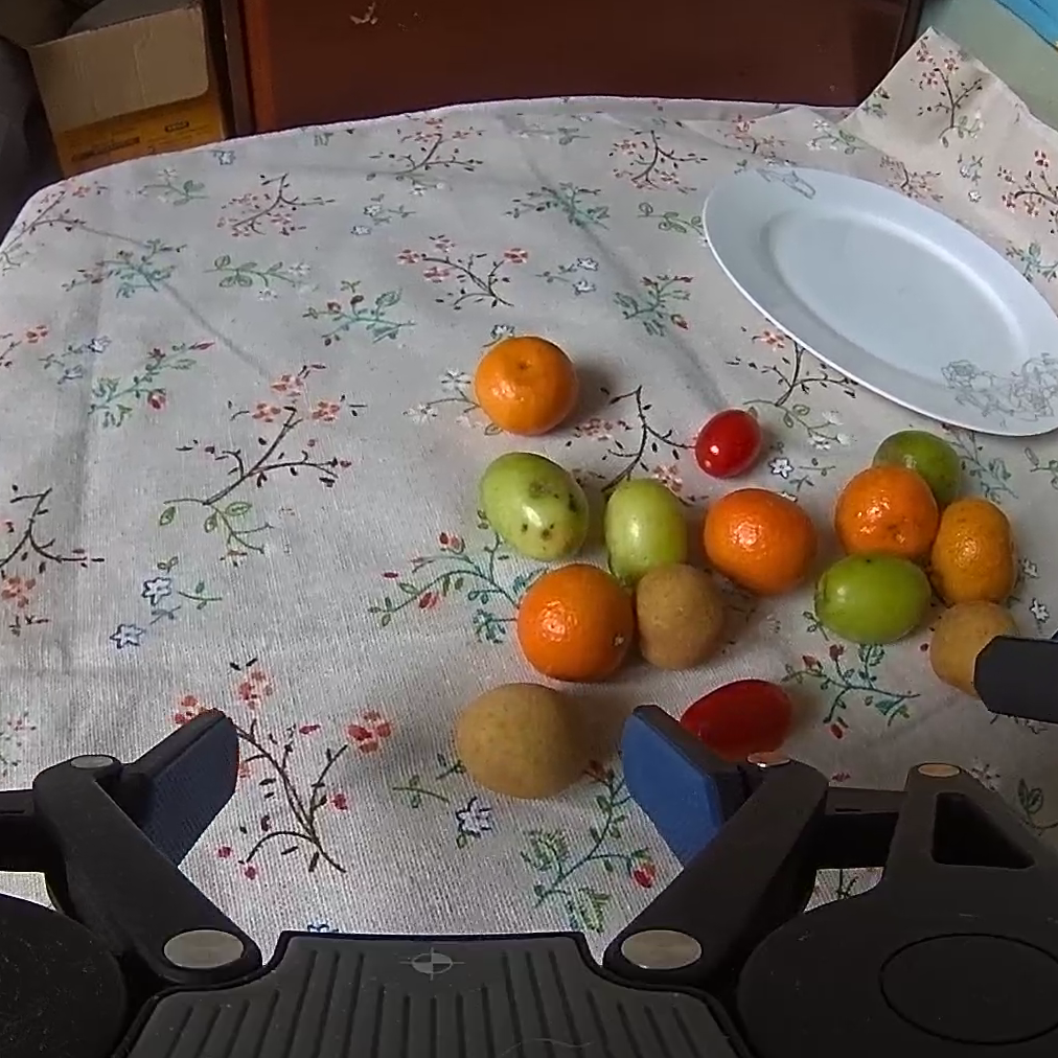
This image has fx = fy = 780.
Query: Camera-wise, the brown kiwi located at (x=520, y=740) or the floral tablecloth located at (x=225, y=440), which is closer?
Result: the brown kiwi
Query: Camera-wise, the brown wooden cabinet located at (x=559, y=1) or the red tomato located at (x=739, y=717), which is closer?
Result: the red tomato
Query: Camera-wise, the white plate located at (x=894, y=304) or the cardboard box located at (x=131, y=74), which is closer?
Result: the white plate
Query: What is the direct line distance between the cardboard box located at (x=131, y=74) and the brown wooden cabinet located at (x=559, y=1)?
Result: 29.4 centimetres
Query: To grasp the brown kiwi located at (x=520, y=740), what opening width is needed?
Result: 2.9 centimetres
